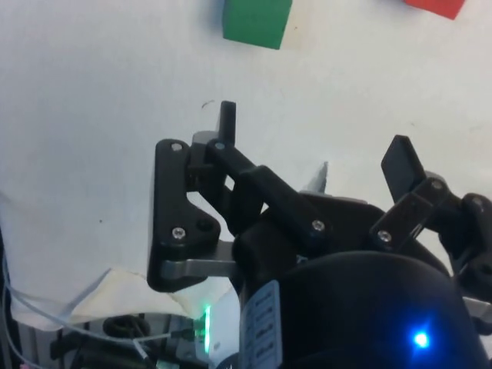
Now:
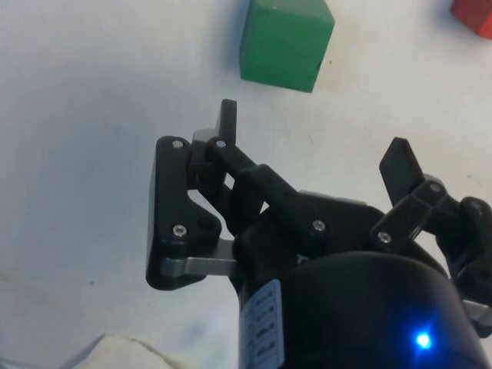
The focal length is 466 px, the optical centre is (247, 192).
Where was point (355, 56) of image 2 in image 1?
[315, 22]
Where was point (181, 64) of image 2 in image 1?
[175, 28]
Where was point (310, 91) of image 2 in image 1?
[278, 48]
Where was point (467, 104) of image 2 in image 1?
[406, 61]
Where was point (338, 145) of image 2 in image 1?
[304, 97]
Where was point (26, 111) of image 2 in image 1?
[48, 68]
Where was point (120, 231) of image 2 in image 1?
[124, 173]
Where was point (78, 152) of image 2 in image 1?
[90, 104]
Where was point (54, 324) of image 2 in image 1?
[67, 260]
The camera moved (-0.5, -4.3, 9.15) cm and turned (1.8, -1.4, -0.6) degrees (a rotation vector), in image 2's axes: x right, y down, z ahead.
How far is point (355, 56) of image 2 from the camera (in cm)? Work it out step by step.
Match in image 1: (315, 22)
Lens distortion: small
Corrected for the turn = (315, 22) rotated by (-1.8, 1.4, 0.6) degrees = (328, 39)
Disparity in x = 328 − 355 = -27 px
Pixels from centre = 328 − 247 = 81 px
Depth = (focal length × move right − pixels from centre × move ahead) ÷ disparity = (466 × (-0.5) − 81 × 9.15) ÷ (-27) = (-233 − 741.15) ÷ (-27) = -974.15 ÷ (-27) = 36.1 cm
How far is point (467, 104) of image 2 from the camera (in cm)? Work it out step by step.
Match in image 1: (406, 61)
Lens distortion: small
Corrected for the turn = (406, 61) rotated by (-1.8, 1.4, 0.6) degrees = (419, 77)
Disparity in x = 419 − 467 = -48 px
Pixels from centre = 419 − 247 = 172 px
Depth = (focal length × move right − pixels from centre × move ahead) ÷ disparity = (466 × (-0.5) − 172 × 9.15) ÷ (-48) = (-233 − 1573.8) ÷ (-48) = -1806.8 ÷ (-48) = 37.6 cm
